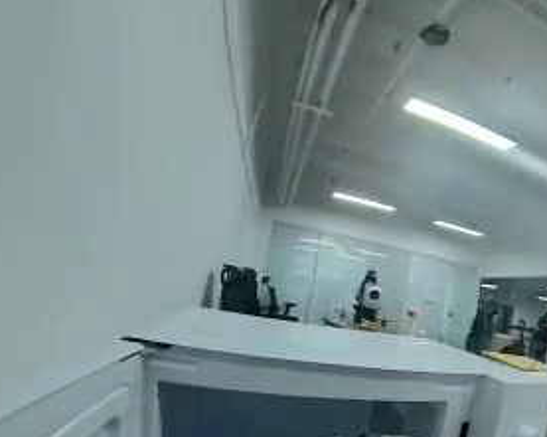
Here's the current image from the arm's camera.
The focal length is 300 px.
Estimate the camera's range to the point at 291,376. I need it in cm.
22.4 cm
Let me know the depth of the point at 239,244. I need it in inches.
143.9 in
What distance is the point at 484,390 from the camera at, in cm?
22.2 cm
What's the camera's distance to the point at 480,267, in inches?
185.5 in
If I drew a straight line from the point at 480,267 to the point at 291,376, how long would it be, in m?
5.969 m
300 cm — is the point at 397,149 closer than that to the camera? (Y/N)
N
